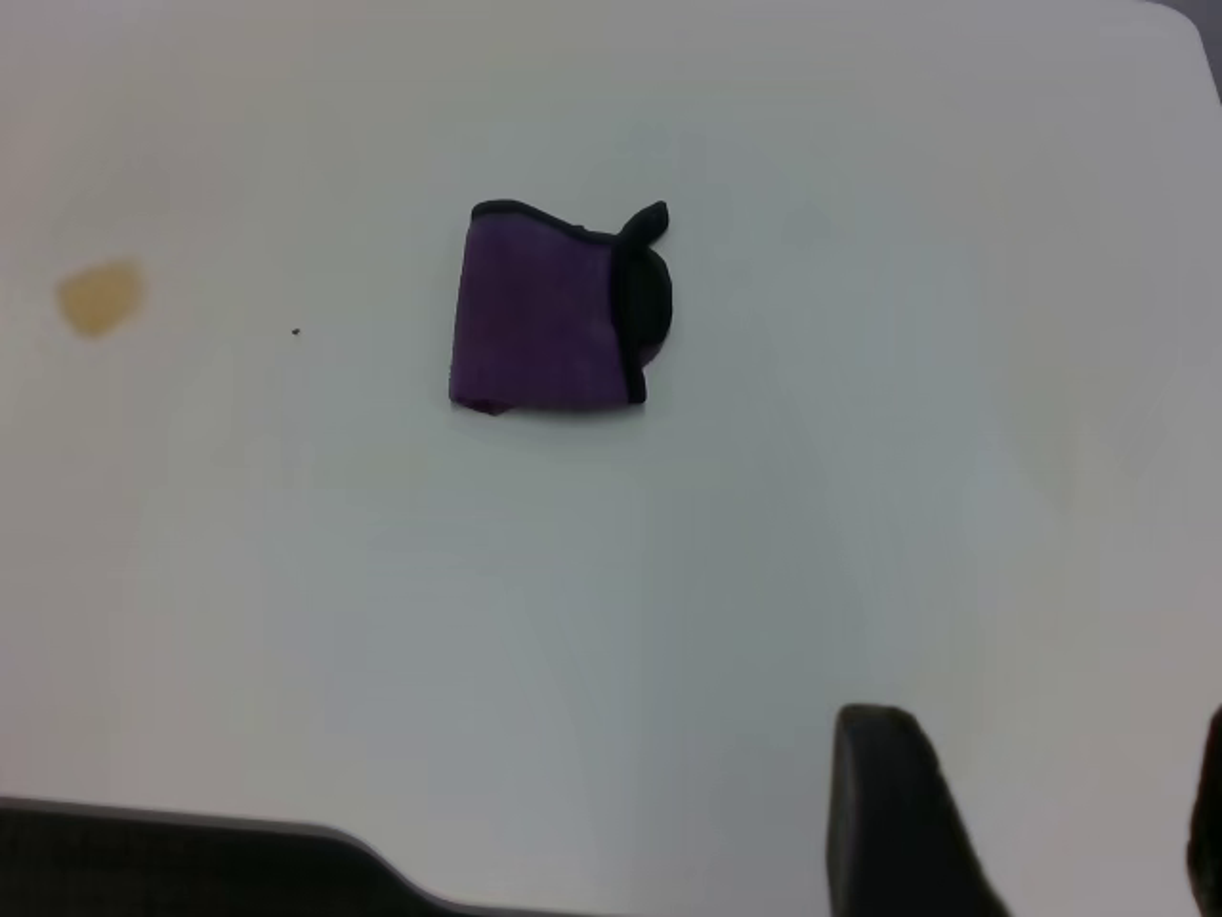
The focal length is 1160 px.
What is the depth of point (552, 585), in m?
0.522
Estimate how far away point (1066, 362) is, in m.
0.598
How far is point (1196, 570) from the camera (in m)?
0.534
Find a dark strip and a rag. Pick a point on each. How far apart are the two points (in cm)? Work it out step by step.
Dark strip: at (193, 860), depth ≈ 45.4 cm
Rag: at (545, 316), depth ≈ 57.6 cm
Gap in the image plane ≈ 26.2 cm
Depth gap = 57.6 - 45.4 = 12.2 cm
Distance = √(gap in the image plane² + depth gap²) = √(26.2² + 12.2²) = 28.9 cm
